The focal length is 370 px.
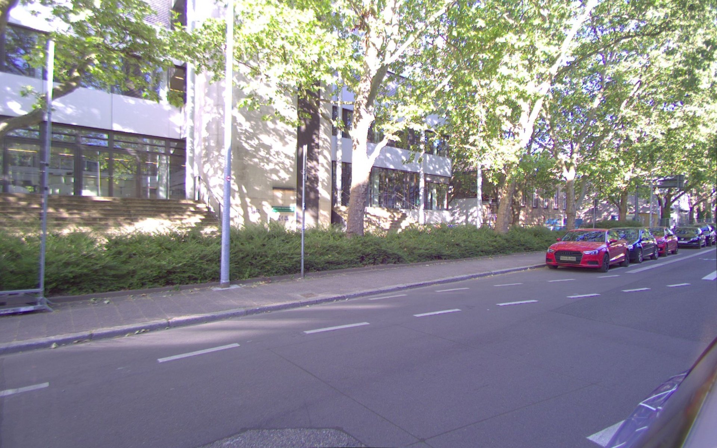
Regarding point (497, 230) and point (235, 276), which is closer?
point (235, 276)

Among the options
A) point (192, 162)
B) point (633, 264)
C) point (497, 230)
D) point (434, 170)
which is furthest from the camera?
point (434, 170)

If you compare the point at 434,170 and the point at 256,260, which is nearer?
the point at 256,260

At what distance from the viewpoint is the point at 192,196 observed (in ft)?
53.6

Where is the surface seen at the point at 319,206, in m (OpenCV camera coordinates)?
(-1.79, -0.66, 19.44)

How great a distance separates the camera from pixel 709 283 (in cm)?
939

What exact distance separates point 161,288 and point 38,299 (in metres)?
1.87

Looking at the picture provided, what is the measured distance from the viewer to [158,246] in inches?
331

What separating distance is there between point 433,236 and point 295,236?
624 centimetres

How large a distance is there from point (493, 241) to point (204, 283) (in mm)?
12032

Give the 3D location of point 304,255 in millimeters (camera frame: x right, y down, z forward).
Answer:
(-1265, 868, 9469)

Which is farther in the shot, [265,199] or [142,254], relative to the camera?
[265,199]

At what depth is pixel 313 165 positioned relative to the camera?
1919 centimetres

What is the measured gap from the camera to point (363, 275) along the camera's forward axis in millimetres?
9759

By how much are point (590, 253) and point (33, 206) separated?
18064 millimetres

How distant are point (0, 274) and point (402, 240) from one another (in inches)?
407

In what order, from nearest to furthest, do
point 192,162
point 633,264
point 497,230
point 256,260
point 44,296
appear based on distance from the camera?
point 44,296 < point 256,260 < point 633,264 < point 192,162 < point 497,230

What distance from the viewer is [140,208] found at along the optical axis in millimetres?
14282

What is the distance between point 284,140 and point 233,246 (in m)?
9.97

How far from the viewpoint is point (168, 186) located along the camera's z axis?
20.1 m

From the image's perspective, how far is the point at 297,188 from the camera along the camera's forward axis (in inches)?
736

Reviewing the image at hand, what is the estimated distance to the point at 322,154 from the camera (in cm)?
1954

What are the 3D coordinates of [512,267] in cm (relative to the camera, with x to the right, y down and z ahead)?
(530, 155, 1235)
